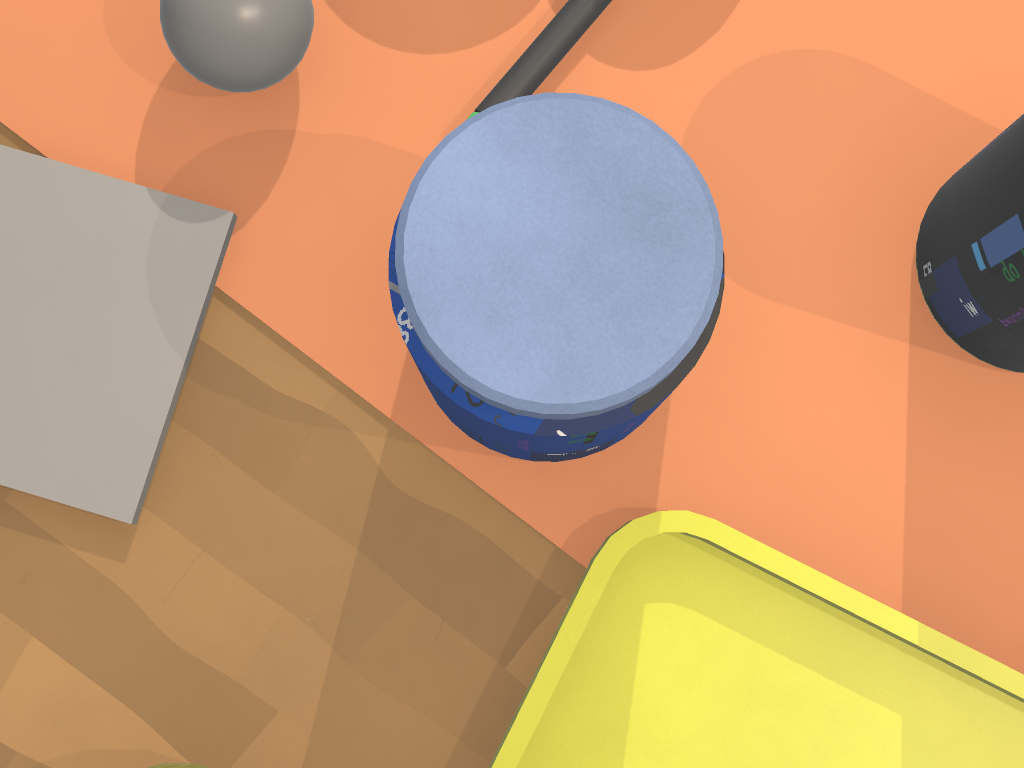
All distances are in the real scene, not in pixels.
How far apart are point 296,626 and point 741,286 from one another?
161mm

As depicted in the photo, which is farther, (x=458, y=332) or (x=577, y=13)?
(x=577, y=13)

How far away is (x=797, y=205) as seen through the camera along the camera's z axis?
0.41 meters

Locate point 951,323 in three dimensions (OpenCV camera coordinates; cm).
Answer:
(12.3, -1.7, 38.9)

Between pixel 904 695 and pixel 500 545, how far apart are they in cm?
12.0

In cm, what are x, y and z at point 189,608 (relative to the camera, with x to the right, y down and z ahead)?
(-9.2, 6.4, 39.5)

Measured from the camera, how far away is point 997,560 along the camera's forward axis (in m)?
0.39

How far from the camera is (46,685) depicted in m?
0.39

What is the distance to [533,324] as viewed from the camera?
29.2 cm

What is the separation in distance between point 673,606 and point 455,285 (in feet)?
0.46

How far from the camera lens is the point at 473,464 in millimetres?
397

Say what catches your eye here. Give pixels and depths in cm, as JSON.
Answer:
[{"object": "jar", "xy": [556, 273], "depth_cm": 29.3}]

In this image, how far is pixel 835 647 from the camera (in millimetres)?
388

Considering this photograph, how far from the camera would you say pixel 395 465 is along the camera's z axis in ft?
1.31

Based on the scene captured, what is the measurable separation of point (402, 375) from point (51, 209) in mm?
113

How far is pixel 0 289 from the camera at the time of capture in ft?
1.31
